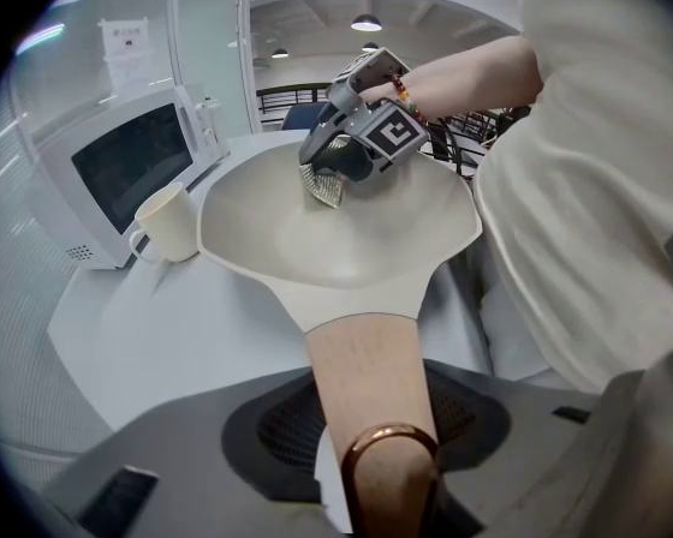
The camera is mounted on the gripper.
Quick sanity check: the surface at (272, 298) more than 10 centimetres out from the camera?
Yes
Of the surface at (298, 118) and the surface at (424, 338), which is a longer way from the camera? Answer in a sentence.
The surface at (298, 118) lies farther out.
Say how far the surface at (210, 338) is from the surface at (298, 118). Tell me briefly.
Approximately 119.7 centimetres.
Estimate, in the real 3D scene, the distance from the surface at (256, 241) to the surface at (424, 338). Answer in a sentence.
It comes to 22.7 centimetres.
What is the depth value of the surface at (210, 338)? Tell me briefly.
Looks like 17.0 centimetres.
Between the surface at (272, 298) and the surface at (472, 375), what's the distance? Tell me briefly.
Estimated: 19.0 centimetres.
